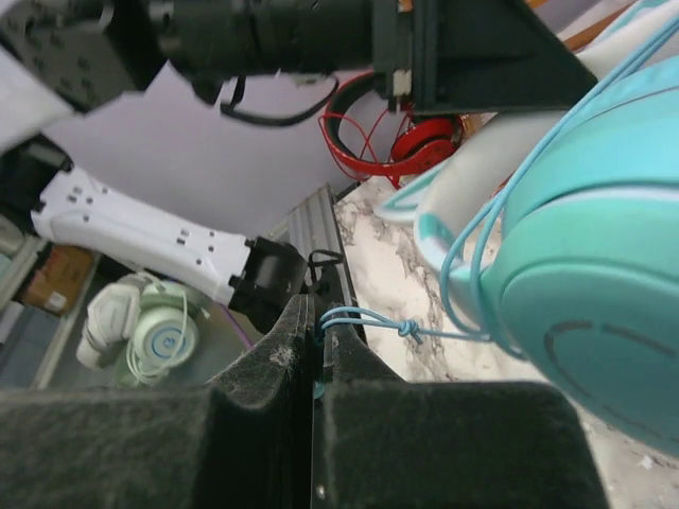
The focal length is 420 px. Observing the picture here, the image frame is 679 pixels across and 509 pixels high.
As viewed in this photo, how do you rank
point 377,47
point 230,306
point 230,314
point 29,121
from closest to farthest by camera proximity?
point 377,47 < point 29,121 < point 230,306 < point 230,314

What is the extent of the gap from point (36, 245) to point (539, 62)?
99.19 inches

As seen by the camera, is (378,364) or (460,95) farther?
(460,95)

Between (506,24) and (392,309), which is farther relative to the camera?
(392,309)

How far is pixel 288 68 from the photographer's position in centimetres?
20.4

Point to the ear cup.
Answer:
(594, 318)

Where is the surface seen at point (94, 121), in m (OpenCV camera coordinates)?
(-0.359, -0.197, 0.596)

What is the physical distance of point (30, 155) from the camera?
37.7 cm

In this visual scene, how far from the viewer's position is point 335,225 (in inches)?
25.46

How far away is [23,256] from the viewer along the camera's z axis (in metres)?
2.034

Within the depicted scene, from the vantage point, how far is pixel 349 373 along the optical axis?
0.272 ft

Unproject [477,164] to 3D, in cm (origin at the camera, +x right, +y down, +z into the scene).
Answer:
(6.2, -4.3, 19.1)

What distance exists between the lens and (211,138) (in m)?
0.644

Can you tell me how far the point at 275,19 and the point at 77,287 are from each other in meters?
2.384

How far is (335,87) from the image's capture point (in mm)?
607

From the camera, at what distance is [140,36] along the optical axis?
0.675ft

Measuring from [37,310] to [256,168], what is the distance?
185.5 centimetres

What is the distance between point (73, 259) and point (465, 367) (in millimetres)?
2363
